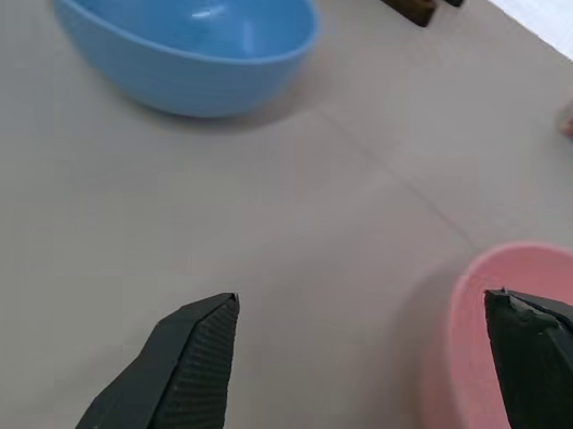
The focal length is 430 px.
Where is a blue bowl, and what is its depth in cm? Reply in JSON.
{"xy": [190, 57], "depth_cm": 17.7}
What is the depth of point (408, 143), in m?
0.306
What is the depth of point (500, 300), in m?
0.096
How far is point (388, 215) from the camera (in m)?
0.256
